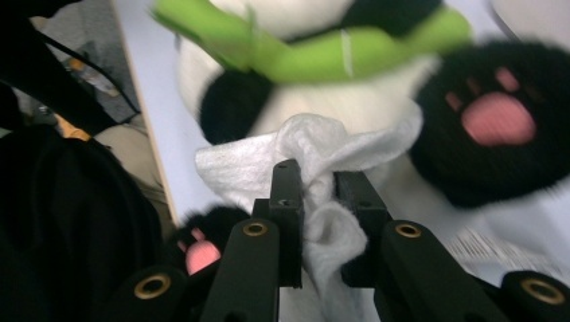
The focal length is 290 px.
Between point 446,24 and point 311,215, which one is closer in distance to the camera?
point 311,215

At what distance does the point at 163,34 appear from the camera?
0.977ft

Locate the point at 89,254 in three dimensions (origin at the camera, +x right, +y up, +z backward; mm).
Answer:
(-193, -92, -286)

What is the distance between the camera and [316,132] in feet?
0.33

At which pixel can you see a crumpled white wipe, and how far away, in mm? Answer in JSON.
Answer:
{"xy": [315, 144], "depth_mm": 98}

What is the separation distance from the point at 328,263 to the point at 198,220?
6.0 centimetres

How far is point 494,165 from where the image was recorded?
8.4cm

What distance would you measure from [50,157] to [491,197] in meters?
0.40

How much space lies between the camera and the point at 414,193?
0.329 ft

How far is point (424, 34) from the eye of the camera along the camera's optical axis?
110mm

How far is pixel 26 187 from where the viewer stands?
294 millimetres

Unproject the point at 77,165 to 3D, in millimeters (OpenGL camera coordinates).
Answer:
(-235, -5, -329)

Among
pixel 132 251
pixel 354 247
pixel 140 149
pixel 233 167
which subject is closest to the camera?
pixel 354 247

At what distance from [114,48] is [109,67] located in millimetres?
95

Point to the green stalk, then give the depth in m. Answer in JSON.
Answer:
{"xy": [301, 54], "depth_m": 0.116}

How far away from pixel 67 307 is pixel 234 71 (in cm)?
27.9

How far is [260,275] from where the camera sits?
2.18 inches

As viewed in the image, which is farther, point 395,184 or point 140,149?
point 140,149

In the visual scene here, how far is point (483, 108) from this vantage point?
0.273 feet
